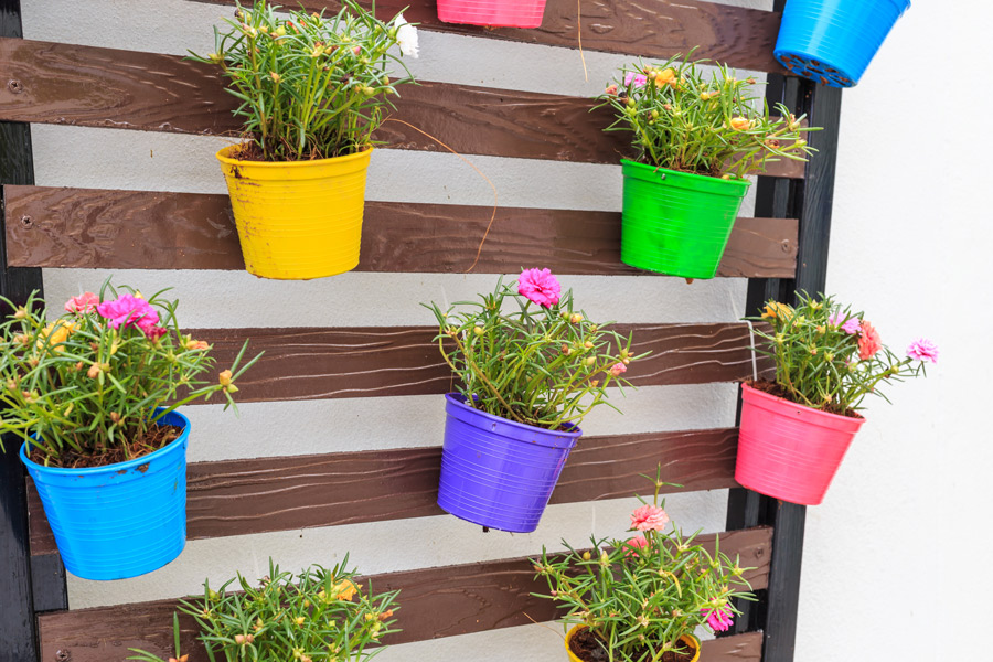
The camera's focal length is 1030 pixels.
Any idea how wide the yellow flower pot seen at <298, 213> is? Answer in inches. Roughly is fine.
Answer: I'd say 5 in.
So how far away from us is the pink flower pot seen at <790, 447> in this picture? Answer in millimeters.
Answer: Roughly 1224 mm from the viewpoint.
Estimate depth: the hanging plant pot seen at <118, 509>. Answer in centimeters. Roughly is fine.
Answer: Estimated at 93 cm.
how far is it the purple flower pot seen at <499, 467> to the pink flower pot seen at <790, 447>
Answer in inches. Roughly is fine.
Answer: About 15 in.
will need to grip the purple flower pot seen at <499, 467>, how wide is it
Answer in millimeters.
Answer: roughly 124 mm
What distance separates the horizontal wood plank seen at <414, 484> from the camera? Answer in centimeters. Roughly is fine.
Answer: I'd estimate 119 cm.
